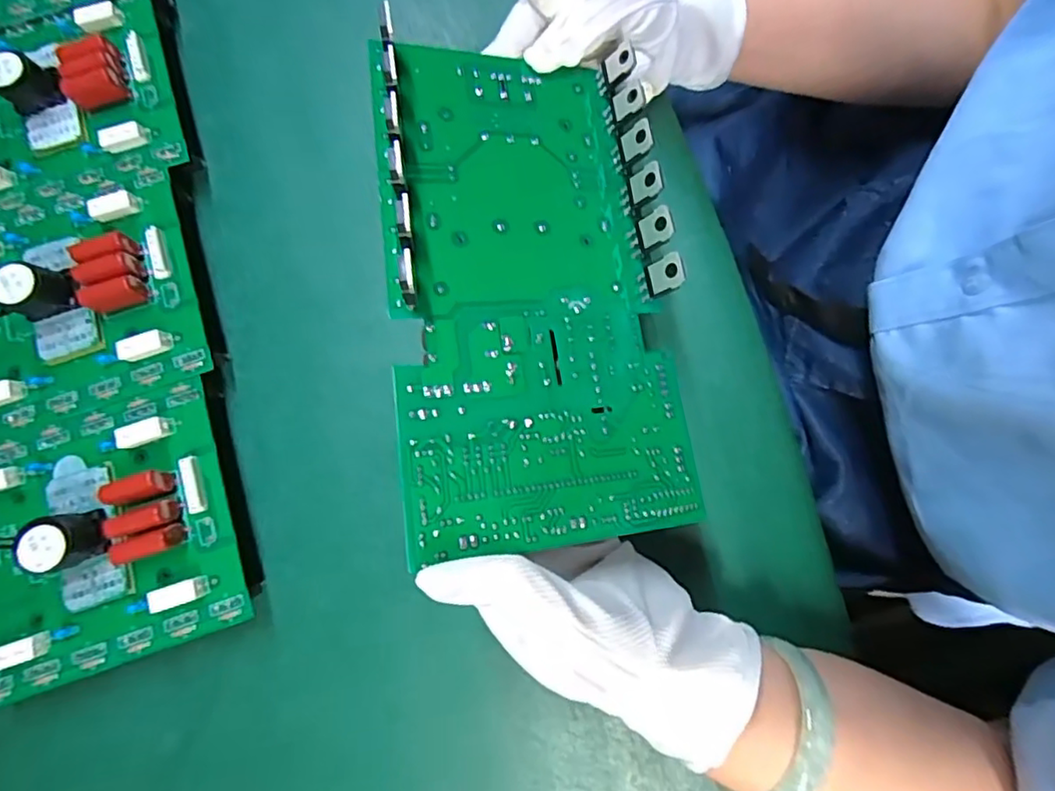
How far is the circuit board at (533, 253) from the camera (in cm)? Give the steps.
Endpoints: (383, 4), (429, 565)
Actual size ~ 23.9 cm
Size in the image = sqrt((429 - 383)**2 + (565 - 4)**2) = 563 px
Focal length ~ 600 px
Distance = focal length * actual size / size in the image = 600 * 23.9 / 563 = 25.5 cm
